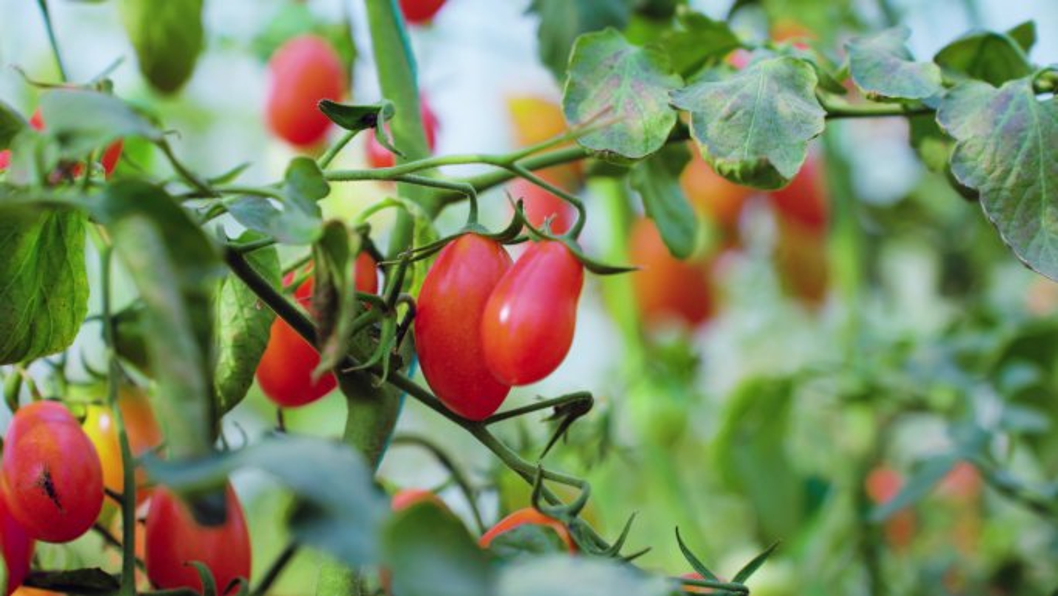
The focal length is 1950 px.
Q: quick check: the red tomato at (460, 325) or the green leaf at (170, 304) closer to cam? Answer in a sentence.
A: Comparing the red tomato at (460, 325) with the green leaf at (170, 304), the nearer to the camera is the green leaf.
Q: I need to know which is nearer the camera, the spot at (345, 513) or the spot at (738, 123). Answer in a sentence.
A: Measured from the camera, the closer of the spot at (345, 513) and the spot at (738, 123) is the spot at (345, 513).
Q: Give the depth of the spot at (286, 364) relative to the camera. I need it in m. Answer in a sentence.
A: From where the picture was taken, the spot at (286, 364) is about 0.505 m away.
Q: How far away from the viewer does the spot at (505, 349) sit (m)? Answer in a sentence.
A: The spot at (505, 349) appears at a camera distance of 0.454 m.
